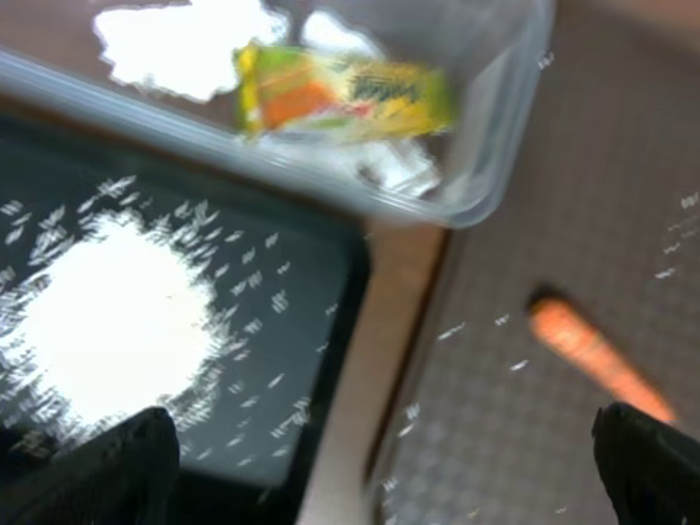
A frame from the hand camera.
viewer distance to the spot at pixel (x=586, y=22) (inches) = 13.1
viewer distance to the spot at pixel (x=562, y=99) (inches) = 13.0
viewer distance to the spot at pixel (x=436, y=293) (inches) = 12.2
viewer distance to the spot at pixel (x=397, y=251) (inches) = 12.3
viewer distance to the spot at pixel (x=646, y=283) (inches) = 12.9
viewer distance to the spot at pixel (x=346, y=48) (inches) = 12.0
